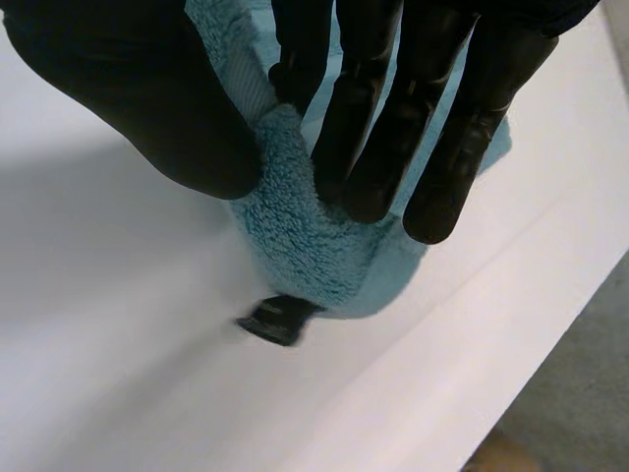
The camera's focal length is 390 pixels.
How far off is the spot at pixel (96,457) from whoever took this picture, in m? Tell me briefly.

Relative to the camera, the spot at pixel (96,457) sits at a depth of 0.193 m.

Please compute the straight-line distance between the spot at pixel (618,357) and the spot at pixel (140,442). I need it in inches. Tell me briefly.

The distance from the spot at pixel (618,357) to the spot at pixel (140,442) is 34.7 in.

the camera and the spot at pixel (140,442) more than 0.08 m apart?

yes

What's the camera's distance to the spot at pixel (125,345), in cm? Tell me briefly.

In this image, the depth of the spot at pixel (125,345) is roughly 20.1 cm.

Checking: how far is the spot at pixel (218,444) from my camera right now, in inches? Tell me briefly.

In this image, the depth of the spot at pixel (218,444) is roughly 8.9 in.

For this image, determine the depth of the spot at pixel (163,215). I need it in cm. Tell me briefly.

Measured from the camera, the spot at pixel (163,215) is 21.4 cm away.

